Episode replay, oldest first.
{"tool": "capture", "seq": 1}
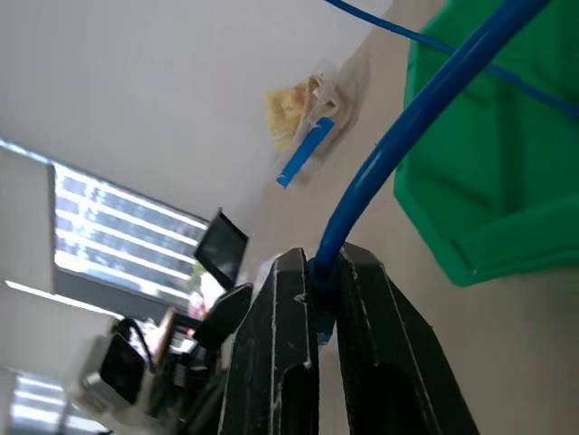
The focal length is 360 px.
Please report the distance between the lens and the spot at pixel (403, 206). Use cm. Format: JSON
{"value_cm": 19.0}
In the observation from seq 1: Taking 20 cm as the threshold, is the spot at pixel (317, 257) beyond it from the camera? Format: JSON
{"value": false}
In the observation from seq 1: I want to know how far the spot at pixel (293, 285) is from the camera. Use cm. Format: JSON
{"value_cm": 7.3}
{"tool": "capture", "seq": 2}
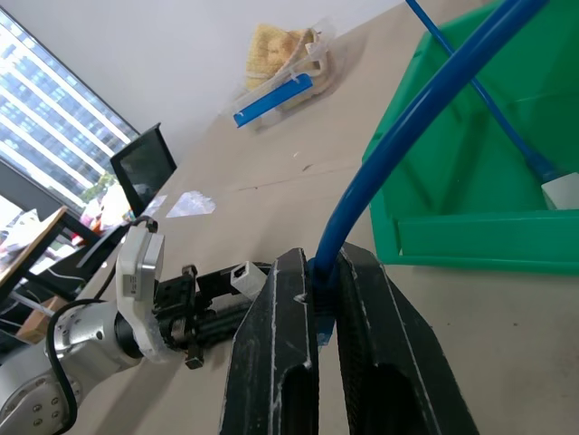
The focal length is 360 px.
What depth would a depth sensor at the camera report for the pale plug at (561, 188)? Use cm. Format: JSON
{"value_cm": 17.4}
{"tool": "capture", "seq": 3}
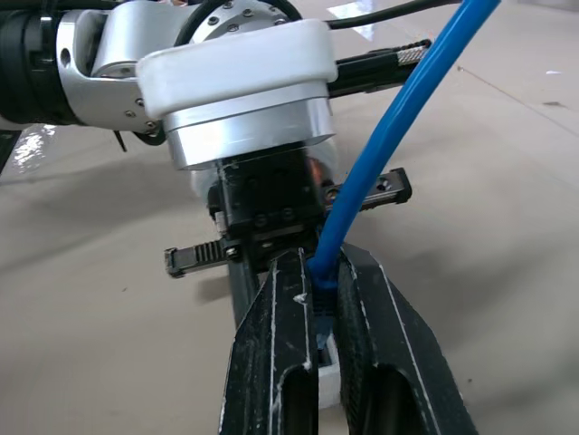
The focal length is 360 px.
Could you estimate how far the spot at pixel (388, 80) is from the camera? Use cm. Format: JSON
{"value_cm": 12.8}
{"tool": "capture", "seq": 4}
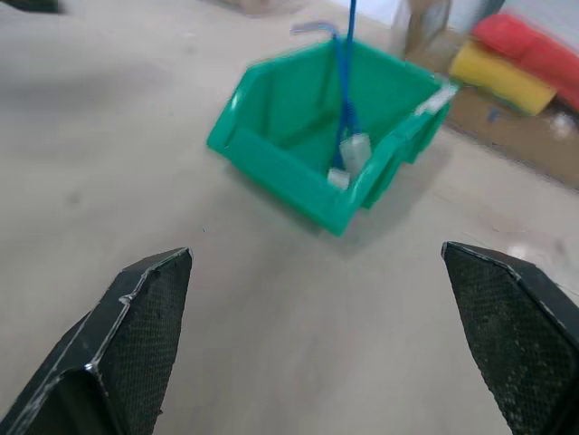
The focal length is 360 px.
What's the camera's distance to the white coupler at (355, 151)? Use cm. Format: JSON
{"value_cm": 27.7}
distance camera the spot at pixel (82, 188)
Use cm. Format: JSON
{"value_cm": 24.8}
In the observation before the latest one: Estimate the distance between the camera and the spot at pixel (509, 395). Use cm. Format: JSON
{"value_cm": 12.2}
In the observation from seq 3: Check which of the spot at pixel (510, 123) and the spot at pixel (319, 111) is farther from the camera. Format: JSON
{"value": "spot at pixel (510, 123)"}
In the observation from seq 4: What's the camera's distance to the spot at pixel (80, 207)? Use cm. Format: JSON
{"value_cm": 23.6}
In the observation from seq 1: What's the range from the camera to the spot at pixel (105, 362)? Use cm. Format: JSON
{"value_cm": 22.7}
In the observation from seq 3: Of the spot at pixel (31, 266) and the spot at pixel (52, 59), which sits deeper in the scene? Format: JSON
{"value": "spot at pixel (31, 266)"}
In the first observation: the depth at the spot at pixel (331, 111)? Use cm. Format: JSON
{"value_cm": 51.8}
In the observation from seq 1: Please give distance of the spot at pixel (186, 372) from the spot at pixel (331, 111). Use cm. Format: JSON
{"value_cm": 40.0}
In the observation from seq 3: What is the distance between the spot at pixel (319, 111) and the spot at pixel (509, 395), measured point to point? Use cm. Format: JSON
{"value_cm": 11.6}
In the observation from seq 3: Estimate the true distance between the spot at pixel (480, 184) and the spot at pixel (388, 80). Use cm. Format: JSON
{"value_cm": 10.2}
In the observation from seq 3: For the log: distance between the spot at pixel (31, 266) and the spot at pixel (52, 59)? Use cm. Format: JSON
{"value_cm": 11.5}
